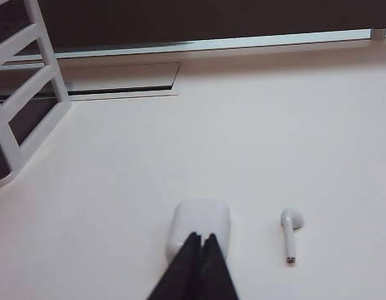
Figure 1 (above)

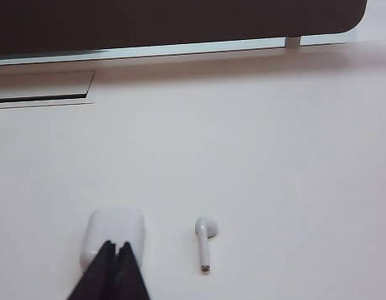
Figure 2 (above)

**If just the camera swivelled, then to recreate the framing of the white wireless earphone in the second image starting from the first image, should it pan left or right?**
right

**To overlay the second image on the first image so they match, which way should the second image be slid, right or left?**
right

